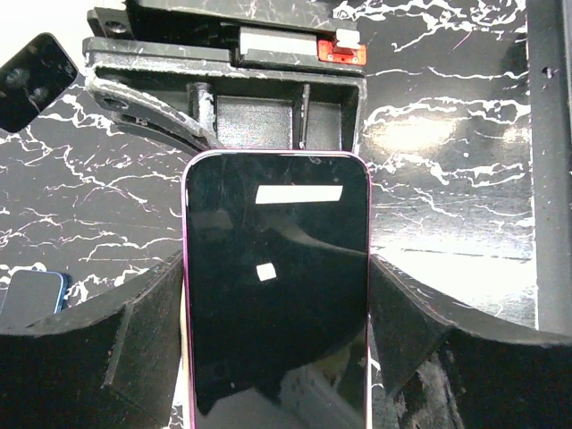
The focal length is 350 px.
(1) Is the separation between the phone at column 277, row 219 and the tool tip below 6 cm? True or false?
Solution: True
